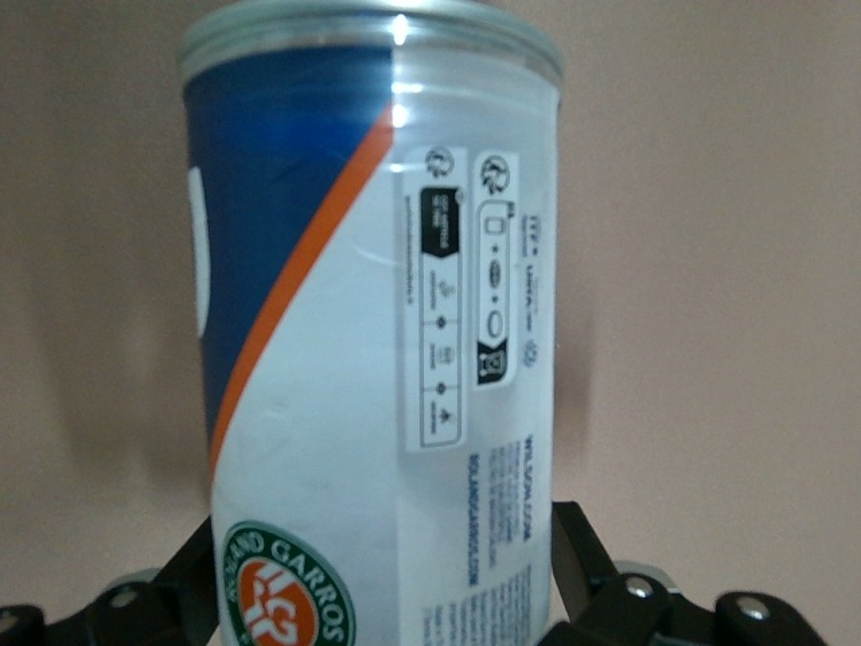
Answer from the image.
Query: Is the can at (371, 137) less than 0.3 m from where the fingers end?
Result: Yes
